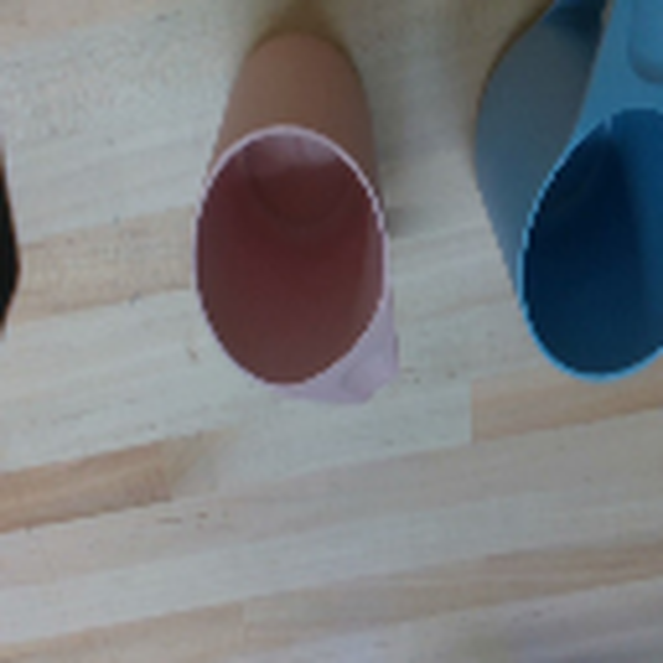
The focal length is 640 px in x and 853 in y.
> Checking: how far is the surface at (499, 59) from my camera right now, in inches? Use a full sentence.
The surface at (499, 59) lies at roughly 11.9 in from the camera.
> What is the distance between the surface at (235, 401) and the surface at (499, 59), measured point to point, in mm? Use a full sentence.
The surface at (499, 59) lies at a distance from the surface at (235, 401) of about 200 mm.
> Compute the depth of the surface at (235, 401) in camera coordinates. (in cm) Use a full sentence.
The surface at (235, 401) lies at roughly 37.7 cm from the camera.
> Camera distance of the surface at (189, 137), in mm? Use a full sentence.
The surface at (189, 137) sits 316 mm from the camera.
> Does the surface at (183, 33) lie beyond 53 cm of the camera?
No.
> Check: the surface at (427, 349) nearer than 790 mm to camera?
Yes.
